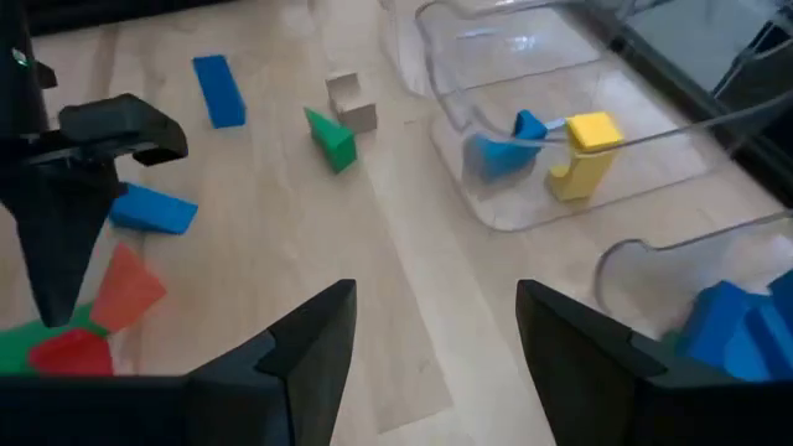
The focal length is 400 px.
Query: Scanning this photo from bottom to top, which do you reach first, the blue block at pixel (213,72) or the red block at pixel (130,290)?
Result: the red block
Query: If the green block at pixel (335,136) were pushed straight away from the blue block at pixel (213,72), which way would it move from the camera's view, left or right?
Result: right
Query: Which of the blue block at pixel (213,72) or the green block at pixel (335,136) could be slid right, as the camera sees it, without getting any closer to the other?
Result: the green block
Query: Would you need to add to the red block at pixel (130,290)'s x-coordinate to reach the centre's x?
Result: yes
